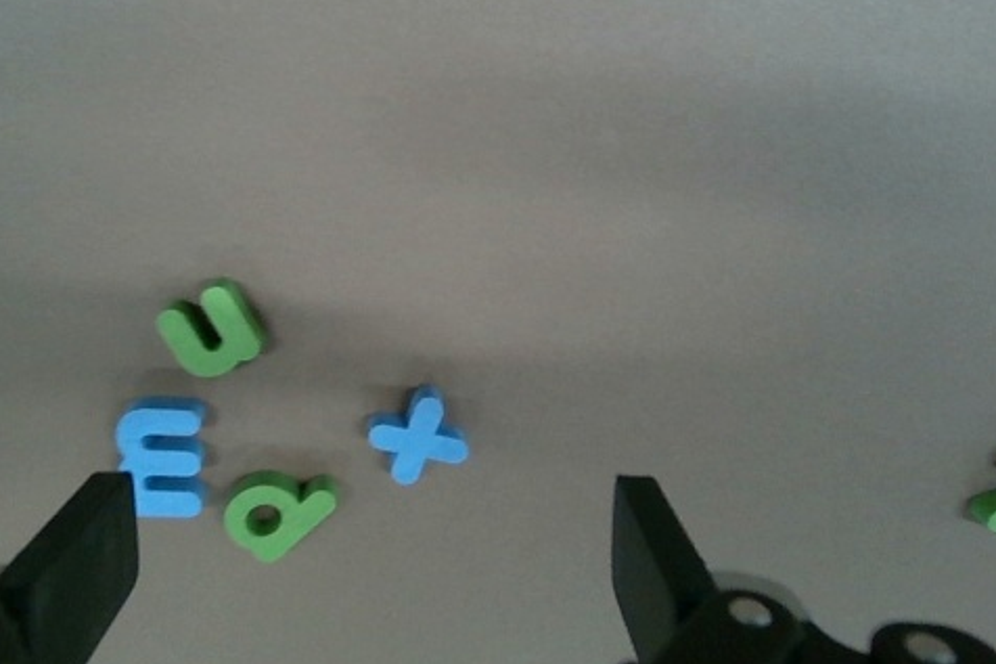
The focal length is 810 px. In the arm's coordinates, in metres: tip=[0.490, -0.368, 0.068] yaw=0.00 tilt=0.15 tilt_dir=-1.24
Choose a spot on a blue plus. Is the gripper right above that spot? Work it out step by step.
Blue plus: at (421, 438)
Spot straight below the gripper: (376, 363)
Gap right in the picture ≈ 0.013 m
Gap up in the picture ≈ -0.021 m
Picture right, in the arm's axes = (cos(yaw), sin(yaw)) = (cos(0.00), sin(0.00)) = (1.000, 0.000)
Picture up, in the arm's axes = (-sin(yaw), cos(yaw)) = (0.000, 1.000)
Move = gap right × picture right + gap up × picture up = 0.013 × (1.000, 0.000) + (-0.021) × (0.000, 1.000) = (0.013, -0.021) m
Goal = tip + move = (0.490, -0.368) + (0.013, -0.021) = (0.503, -0.389) m
Distance to move = √(0.013² + (-0.021)²) = 0.025 m
Lined up (within 0.02 m)? 0.025 ≥ 0.02, so no
